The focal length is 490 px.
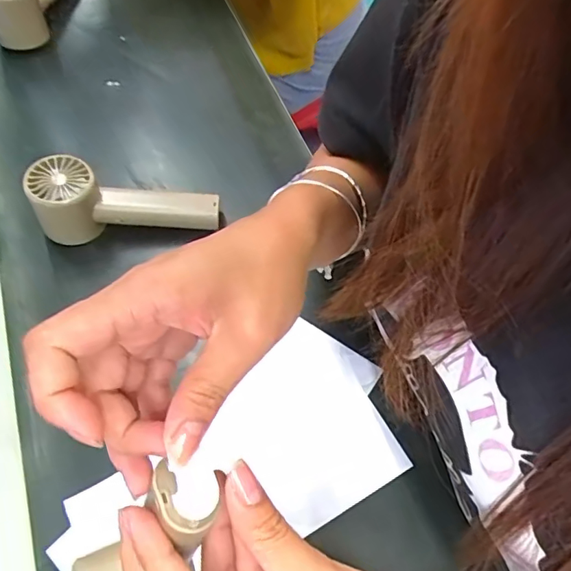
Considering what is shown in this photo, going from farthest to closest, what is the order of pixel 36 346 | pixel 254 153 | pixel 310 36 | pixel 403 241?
pixel 310 36, pixel 254 153, pixel 403 241, pixel 36 346

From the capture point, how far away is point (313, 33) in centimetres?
78.9

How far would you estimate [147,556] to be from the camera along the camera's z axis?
0.606 ft

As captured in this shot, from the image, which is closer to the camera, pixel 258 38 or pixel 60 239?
pixel 60 239

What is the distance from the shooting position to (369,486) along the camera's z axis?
347mm

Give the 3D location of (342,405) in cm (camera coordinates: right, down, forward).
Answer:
(4.4, 9.2, 37.8)

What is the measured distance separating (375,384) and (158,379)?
0.202m

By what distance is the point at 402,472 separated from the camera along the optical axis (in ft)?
1.151

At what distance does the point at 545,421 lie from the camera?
0.631ft

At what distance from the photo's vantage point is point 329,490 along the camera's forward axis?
13.62 inches

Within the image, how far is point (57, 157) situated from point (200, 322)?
0.974 ft

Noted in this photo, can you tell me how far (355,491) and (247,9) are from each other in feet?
1.943

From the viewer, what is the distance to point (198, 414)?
19.4cm

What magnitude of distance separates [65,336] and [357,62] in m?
0.250

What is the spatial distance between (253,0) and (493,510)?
26.04 inches

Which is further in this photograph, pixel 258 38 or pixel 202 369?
pixel 258 38

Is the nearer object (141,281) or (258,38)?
(141,281)

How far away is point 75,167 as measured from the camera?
41.5 cm

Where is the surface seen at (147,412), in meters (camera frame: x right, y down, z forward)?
(-0.063, 0.058, 0.224)

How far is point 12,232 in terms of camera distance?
46.1 centimetres

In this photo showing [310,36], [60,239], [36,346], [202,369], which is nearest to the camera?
[36,346]

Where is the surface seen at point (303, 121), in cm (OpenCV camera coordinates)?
(3.6, -32.0, 95.7)

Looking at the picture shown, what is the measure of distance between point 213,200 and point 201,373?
27.2cm
